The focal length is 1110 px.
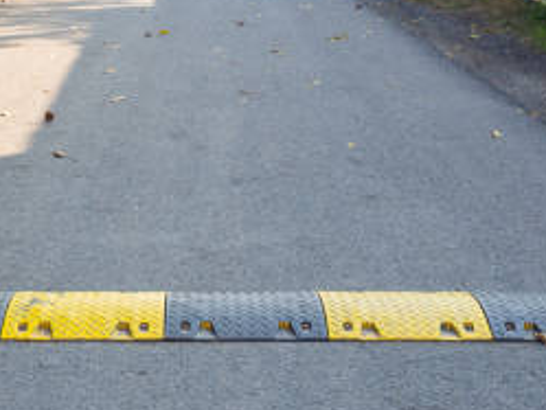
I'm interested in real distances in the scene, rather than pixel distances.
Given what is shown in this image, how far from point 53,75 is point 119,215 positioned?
4.59 meters

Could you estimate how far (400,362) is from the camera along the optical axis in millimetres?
4182

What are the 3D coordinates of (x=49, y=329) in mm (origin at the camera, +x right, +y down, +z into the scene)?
(-883, 494, 4323)

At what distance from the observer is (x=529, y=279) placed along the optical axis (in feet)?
16.8

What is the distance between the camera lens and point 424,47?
12015 mm

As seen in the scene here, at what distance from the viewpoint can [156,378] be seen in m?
4.00

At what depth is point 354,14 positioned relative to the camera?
48.1 feet

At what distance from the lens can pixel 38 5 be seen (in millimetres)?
15519

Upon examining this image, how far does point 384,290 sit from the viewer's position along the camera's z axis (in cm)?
494

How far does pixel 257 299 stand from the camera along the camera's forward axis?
470 cm

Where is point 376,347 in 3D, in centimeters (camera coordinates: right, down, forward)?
(39, 55, 431)

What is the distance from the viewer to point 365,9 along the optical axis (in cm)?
1514

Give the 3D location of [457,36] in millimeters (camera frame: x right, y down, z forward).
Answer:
(2020, -1860, 12594)
